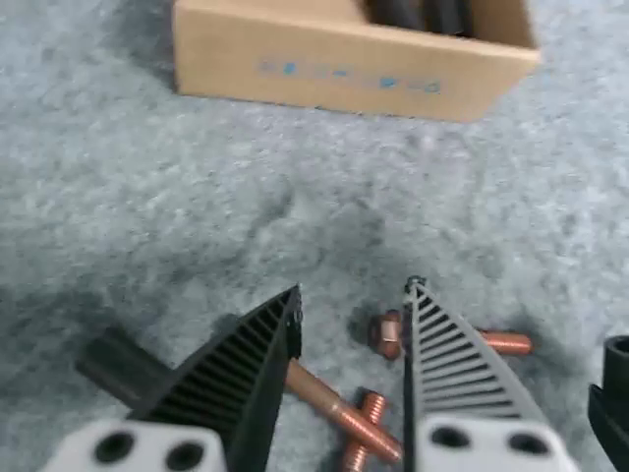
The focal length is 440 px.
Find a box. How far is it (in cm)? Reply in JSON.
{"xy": [305, 53], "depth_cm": 17.5}
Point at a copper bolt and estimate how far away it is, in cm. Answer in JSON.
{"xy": [302, 383], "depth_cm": 16.4}
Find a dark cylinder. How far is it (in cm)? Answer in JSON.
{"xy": [112, 361], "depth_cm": 14.9}
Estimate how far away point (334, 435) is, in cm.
17.1
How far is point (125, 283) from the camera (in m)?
0.170
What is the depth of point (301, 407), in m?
0.171
